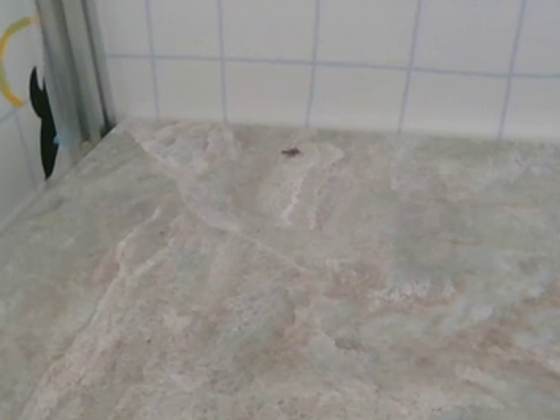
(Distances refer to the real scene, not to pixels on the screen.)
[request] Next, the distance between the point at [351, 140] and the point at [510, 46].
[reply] ~13.0 cm
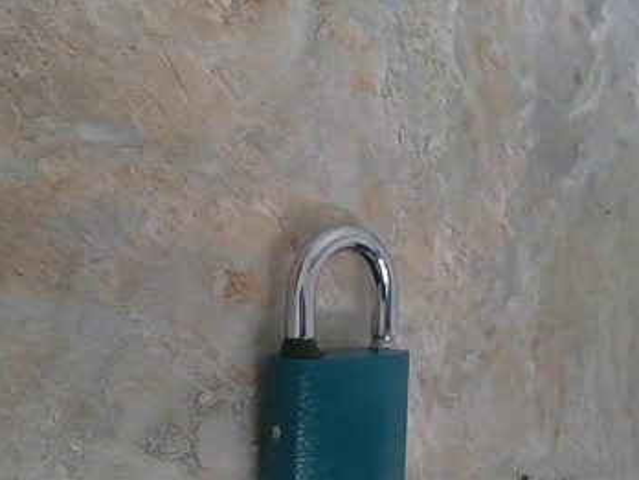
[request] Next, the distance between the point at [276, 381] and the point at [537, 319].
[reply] ~11.4 cm
